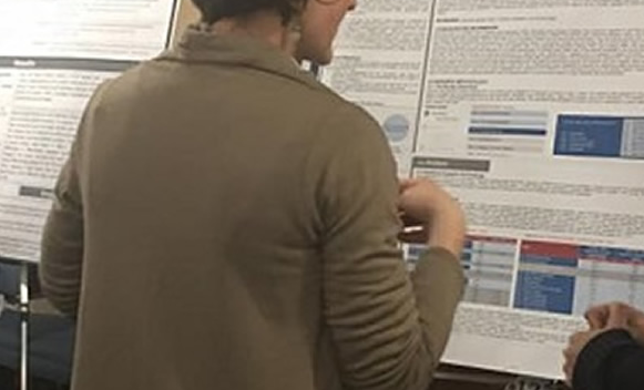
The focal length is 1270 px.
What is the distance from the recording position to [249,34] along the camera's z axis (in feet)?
3.89

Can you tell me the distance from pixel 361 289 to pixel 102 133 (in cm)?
30

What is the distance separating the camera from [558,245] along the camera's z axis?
190 cm

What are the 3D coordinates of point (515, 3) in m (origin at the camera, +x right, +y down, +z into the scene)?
(0.30, -0.30, 2.04)

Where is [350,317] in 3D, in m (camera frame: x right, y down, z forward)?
(0.03, 0.11, 1.13)

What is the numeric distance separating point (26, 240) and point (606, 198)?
4.02 feet

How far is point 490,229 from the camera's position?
1.98 metres

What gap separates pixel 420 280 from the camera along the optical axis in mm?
1229

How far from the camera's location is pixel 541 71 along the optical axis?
199cm

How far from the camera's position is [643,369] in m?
1.22

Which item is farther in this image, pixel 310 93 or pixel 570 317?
pixel 570 317

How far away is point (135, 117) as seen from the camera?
3.88ft

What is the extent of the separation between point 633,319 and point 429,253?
325mm

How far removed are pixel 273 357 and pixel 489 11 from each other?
107 centimetres

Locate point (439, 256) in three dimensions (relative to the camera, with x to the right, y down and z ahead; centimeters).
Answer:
(12, 6, 126)

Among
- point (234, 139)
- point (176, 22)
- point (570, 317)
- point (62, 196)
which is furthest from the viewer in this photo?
point (176, 22)

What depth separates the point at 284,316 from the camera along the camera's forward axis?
1.14 meters

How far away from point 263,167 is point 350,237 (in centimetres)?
10

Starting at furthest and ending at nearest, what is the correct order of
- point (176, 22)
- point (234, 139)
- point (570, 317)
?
point (176, 22) → point (570, 317) → point (234, 139)

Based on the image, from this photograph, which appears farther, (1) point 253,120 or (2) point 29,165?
(2) point 29,165

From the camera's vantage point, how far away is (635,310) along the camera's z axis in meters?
1.50

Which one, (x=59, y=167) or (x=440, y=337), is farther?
(x=59, y=167)

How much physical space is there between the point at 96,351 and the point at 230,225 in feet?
0.66
